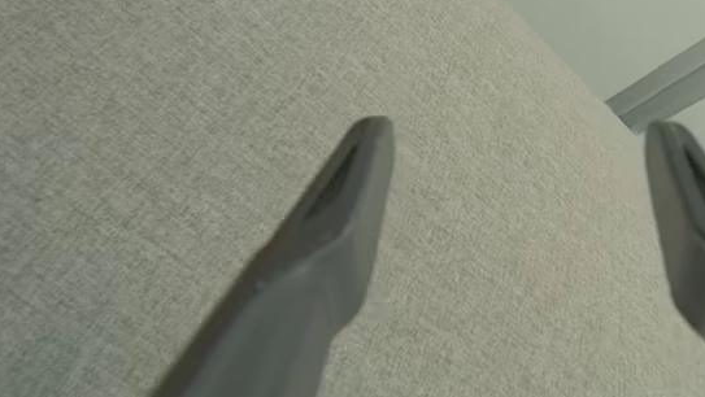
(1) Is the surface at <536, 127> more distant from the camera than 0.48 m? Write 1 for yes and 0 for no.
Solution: 0
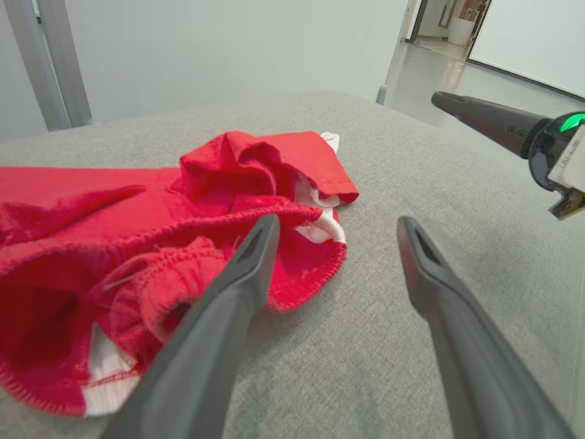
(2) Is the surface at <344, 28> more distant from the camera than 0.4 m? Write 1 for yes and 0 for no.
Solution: 1
